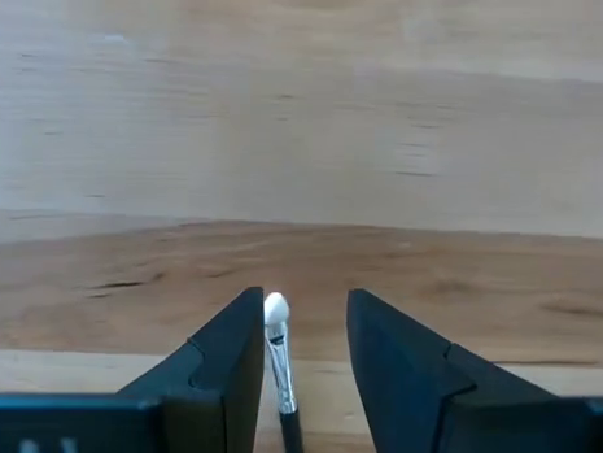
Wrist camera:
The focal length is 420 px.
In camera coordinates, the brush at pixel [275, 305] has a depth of 128 mm.
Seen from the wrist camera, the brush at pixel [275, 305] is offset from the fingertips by 10 mm to the left.
